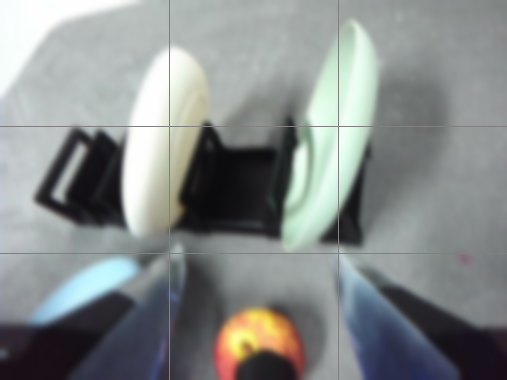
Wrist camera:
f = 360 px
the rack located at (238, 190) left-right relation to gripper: left
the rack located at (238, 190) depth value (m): 0.442
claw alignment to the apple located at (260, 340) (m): right by 0.001 and down by 0.141
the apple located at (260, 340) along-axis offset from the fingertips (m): 0.105
